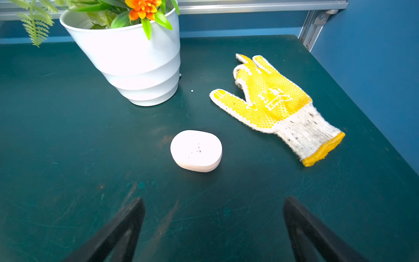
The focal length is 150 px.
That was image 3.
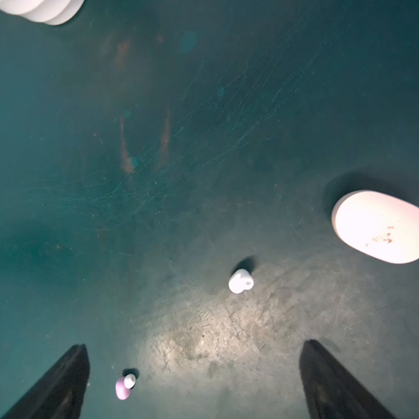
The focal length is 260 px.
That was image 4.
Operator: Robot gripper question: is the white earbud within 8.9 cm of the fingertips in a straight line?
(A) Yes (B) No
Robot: (B) No
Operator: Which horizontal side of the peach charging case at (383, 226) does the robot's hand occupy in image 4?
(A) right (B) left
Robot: (B) left
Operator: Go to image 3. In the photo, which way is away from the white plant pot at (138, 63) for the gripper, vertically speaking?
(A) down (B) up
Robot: (A) down
